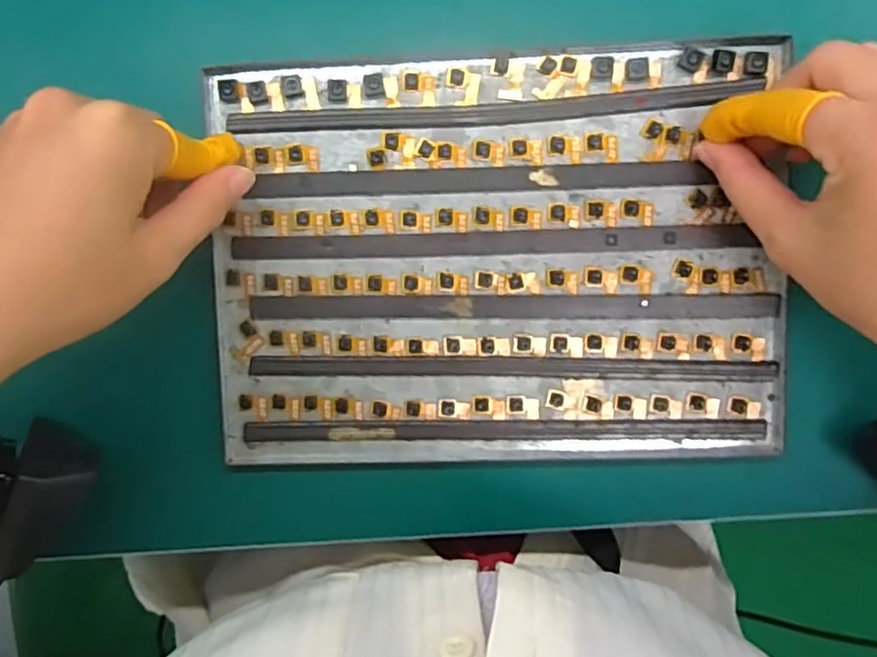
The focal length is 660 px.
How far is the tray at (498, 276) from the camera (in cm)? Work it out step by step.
Edge pixels: (216, 279), (784, 279)
True size ~ 25.4 cm
Apparent size = 784 - 216 = 568 px
Depth = focal length * true size / apparent size = 660 * 25.4 / 568 = 29.5 cm
